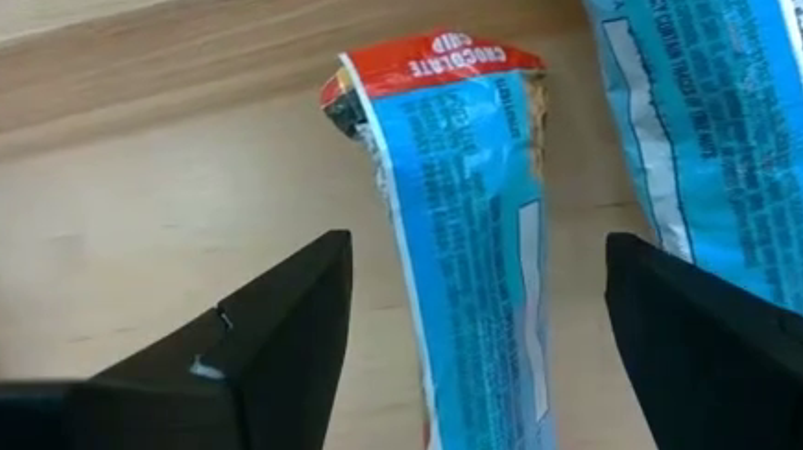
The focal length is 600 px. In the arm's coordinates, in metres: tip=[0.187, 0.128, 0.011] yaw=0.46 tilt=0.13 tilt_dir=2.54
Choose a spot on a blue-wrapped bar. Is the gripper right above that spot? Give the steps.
Blue-wrapped bar: pixel (464, 275)
Going straight down, the gripper lands at: (479, 258)
Offset right in the picture ≈ -0.002 m
Offset up in the picture ≈ 0.004 m
Picture right, in the arm's axes = (cos(yaw), sin(yaw)) = (cos(0.46), sin(0.46)) = (0.896, 0.444)
Picture up, in the arm's axes = (-sin(yaw), cos(yaw)) = (-0.444, 0.896)
Move = offset right * picture right + offset up * picture up = -0.002 * (0.896, 0.444) + 0.004 * (-0.444, 0.896) = (-0.004, 0.003) m
New position = tip + move = (0.187, 0.128) + (-0.004, 0.003) = (0.183, 0.131) m
Distance to move = sqrt((-0.004)^2 + 0.003^2) = 0.005 m
Lined up (within 0.02 m)? 0.005 < 0.02, so yes
